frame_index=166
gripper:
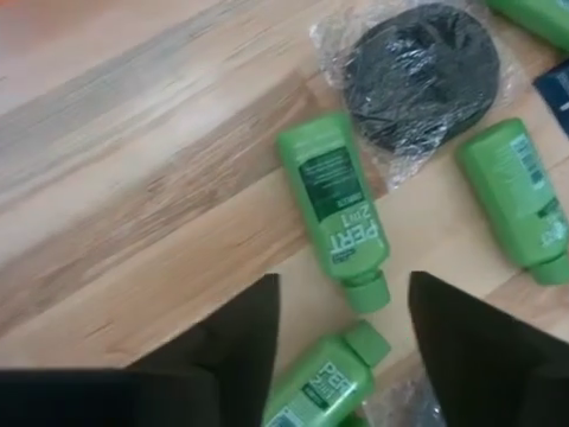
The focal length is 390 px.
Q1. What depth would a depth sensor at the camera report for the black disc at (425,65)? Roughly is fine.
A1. 8 in

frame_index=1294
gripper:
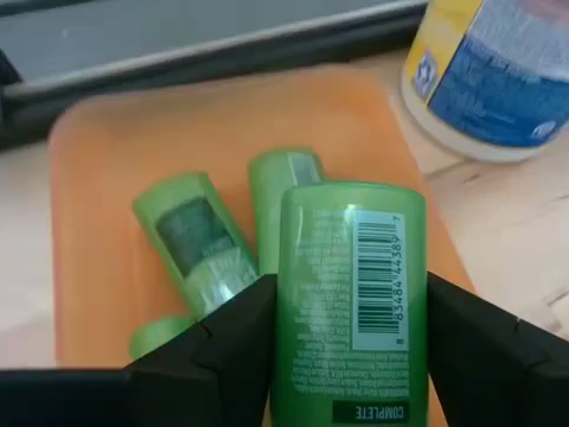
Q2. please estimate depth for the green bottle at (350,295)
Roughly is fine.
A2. 3 in

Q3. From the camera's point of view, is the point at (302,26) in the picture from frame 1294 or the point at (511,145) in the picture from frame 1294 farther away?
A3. The point at (302,26) in the picture from frame 1294

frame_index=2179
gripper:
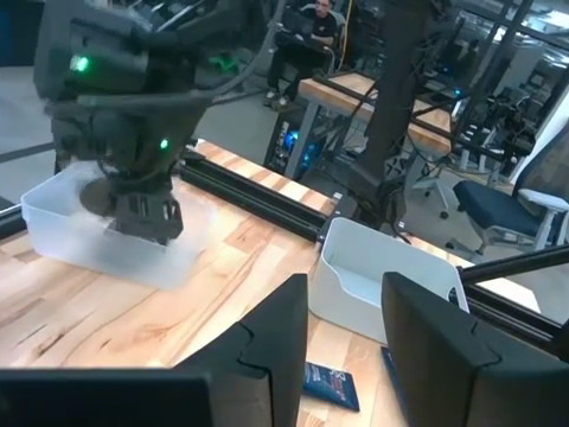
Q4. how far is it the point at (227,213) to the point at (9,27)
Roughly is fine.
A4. 141 in

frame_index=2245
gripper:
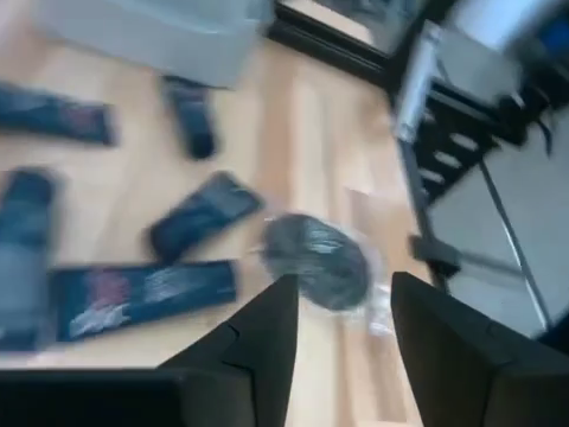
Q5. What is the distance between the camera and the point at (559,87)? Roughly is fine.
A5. 20 in

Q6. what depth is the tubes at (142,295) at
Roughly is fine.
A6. 9 in

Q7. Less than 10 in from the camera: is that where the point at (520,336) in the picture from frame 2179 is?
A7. No

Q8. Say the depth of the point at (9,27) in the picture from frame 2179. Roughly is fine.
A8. 125 in

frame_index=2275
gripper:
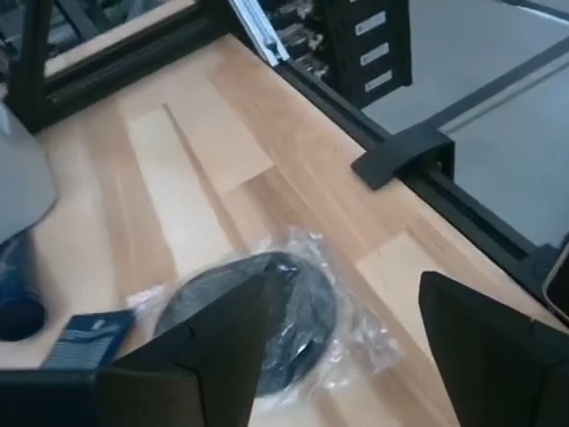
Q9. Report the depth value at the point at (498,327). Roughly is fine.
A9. 3 in

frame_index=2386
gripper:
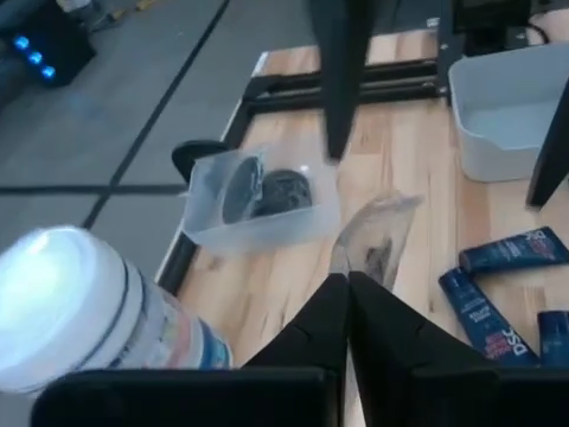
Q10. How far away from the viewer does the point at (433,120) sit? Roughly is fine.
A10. 21 in

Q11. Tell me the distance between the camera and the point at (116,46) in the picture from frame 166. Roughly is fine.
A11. 8 in

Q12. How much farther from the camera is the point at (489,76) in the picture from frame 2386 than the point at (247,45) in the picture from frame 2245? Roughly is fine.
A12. 4 in

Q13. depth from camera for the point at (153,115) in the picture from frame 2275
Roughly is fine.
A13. 14 in

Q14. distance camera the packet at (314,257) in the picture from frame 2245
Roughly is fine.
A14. 12 in

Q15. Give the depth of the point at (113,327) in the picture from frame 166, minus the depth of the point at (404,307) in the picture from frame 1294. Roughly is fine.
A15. 5 in

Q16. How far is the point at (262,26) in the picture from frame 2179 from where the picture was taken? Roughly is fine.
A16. 13 in

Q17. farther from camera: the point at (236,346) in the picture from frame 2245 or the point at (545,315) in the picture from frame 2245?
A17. The point at (545,315) in the picture from frame 2245

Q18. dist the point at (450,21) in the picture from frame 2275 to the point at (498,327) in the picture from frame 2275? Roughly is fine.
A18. 85 in

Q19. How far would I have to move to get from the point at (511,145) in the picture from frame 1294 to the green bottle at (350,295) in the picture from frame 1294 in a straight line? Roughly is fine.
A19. 7 in

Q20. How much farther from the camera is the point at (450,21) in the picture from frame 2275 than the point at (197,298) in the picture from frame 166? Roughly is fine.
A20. 64 in

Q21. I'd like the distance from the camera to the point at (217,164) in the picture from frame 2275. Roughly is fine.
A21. 11 in

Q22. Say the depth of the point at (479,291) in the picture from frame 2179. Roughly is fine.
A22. 24 in

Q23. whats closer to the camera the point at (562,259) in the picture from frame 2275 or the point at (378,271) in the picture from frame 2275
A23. The point at (562,259) in the picture from frame 2275

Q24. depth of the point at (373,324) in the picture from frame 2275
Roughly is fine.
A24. 7 in

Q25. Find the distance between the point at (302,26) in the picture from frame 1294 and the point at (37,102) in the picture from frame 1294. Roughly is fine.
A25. 6 in

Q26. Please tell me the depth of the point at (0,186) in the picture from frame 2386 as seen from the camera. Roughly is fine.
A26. 106 in

